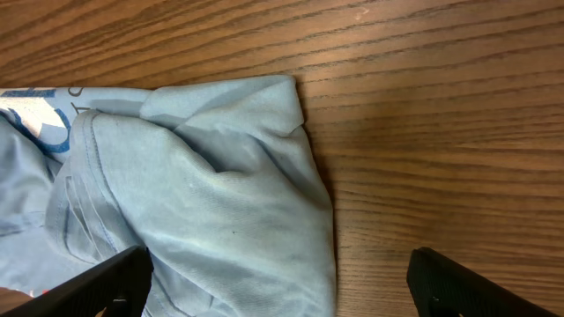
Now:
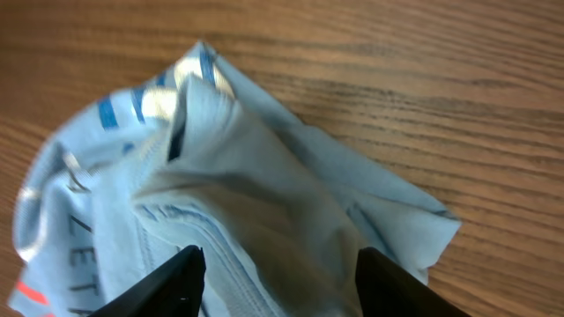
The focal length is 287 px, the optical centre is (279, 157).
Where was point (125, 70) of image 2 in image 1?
out of view
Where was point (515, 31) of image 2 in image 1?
out of view
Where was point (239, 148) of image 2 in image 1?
out of view
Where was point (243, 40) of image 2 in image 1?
[21, 30]
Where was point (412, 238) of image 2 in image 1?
[159, 127]
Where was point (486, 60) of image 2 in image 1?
out of view
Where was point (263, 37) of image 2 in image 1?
[29, 22]
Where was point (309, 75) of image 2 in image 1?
[68, 36]
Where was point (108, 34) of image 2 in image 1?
out of view
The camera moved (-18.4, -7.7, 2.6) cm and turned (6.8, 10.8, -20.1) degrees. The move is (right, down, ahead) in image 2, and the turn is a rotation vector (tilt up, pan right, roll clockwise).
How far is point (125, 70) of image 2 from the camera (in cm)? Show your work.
Same point in image 1: out of view, so can't triangulate
Depth by eye ≈ 19.4 cm
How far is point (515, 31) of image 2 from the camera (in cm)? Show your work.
Same point in image 1: out of view, so can't triangulate
Depth by eye ≈ 15.7 cm
